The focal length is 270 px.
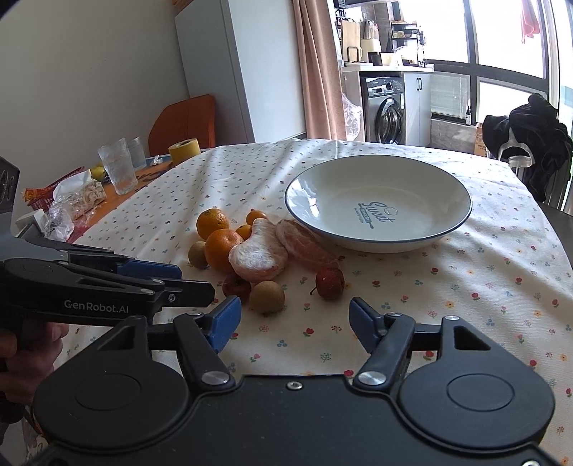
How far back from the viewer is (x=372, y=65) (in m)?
1.457

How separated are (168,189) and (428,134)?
106.76 inches

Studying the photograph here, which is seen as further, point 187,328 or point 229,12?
point 229,12

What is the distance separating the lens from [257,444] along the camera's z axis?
37 millimetres

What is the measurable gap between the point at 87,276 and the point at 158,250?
0.706ft

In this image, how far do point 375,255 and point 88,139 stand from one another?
143.9cm

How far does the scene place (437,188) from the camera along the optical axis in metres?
0.295

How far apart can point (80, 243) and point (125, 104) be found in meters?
1.129

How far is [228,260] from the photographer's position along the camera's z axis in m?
0.239

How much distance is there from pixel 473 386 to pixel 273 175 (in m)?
0.414

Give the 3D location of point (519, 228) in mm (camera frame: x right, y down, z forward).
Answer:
(270, -10, 237)

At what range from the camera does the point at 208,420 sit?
4.2 cm

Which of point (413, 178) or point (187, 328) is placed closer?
point (187, 328)

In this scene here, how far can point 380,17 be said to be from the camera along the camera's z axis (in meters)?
2.006

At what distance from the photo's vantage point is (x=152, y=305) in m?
0.128

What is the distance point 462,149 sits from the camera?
89.80 inches

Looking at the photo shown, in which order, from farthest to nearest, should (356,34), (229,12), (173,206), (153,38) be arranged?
1. (356,34)
2. (153,38)
3. (229,12)
4. (173,206)

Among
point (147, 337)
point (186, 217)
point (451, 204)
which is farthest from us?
point (186, 217)

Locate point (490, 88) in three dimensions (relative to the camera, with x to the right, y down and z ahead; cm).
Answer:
(191.1, -145.1, 177.1)

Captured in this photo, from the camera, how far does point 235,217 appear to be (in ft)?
1.130

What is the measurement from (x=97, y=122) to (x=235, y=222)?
126.9 centimetres

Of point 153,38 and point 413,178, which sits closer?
point 413,178

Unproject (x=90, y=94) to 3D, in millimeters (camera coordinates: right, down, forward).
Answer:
(-1030, -717, 904)
